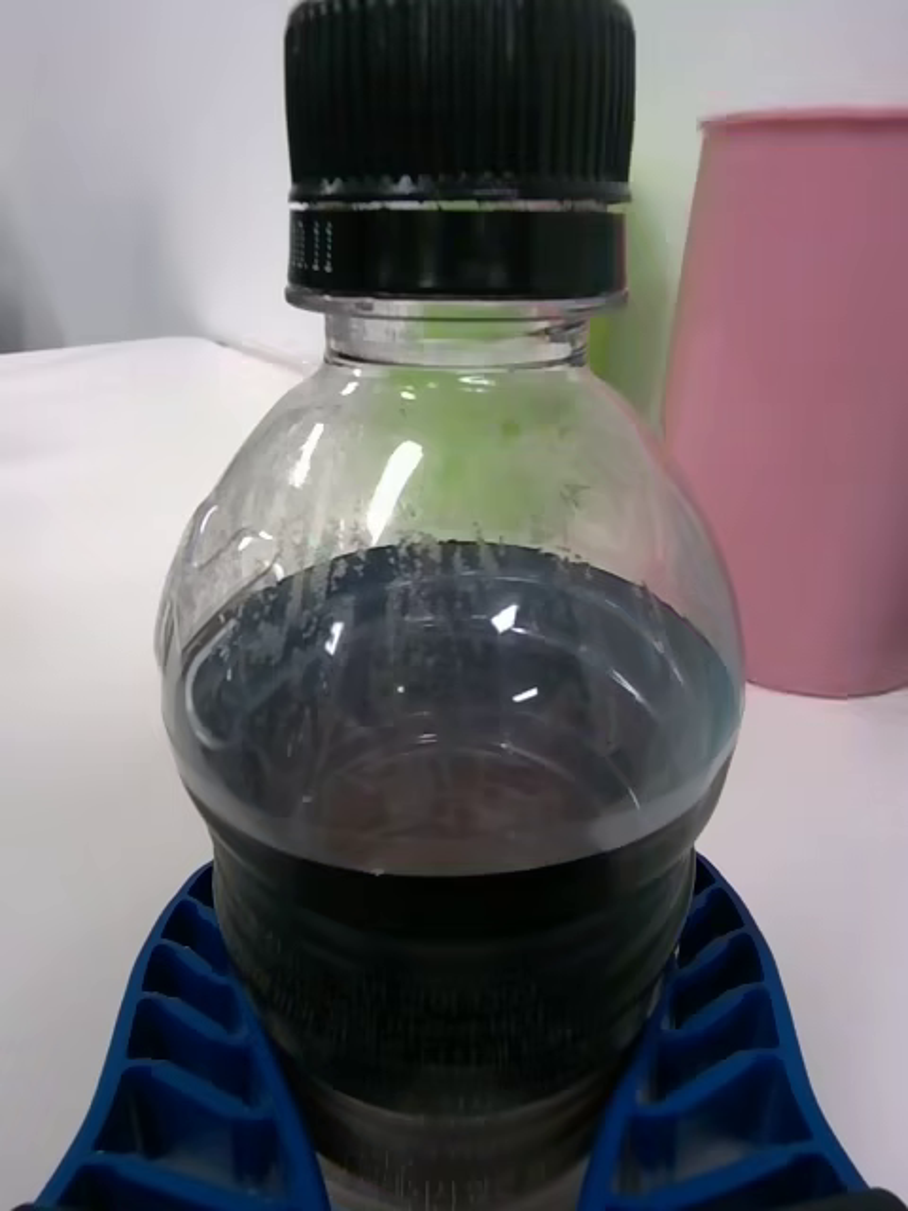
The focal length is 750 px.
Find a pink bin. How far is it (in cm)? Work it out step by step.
Pixel: (789, 368)
Opposite edges: (786, 114), (786, 689)
Apparent span = 689 − 114 = 575 px
Physical span ≈ 22.2 cm
Distance = focal length × physical span / apparent span = 750 × 22.2 / 575 = 29.0 cm
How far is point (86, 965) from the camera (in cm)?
20.4
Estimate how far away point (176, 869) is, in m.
0.234
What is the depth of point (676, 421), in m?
0.334
